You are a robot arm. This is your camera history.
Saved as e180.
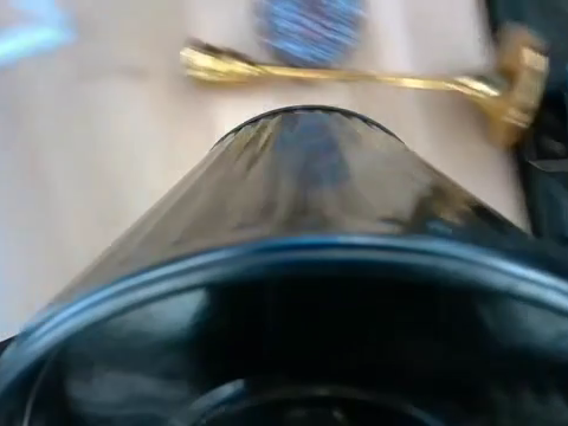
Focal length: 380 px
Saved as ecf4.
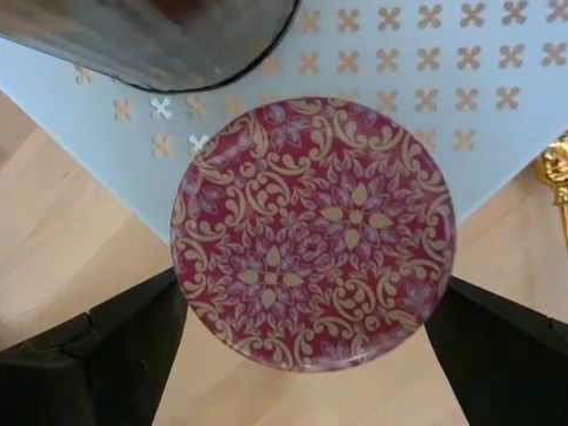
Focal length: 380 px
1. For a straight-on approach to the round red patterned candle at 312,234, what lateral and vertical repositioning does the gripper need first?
0.0 cm right, 2.3 cm up
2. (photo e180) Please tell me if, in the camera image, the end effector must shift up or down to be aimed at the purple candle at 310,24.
up
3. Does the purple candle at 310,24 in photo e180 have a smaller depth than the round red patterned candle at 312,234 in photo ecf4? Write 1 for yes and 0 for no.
0
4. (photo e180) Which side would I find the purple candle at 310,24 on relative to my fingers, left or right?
right
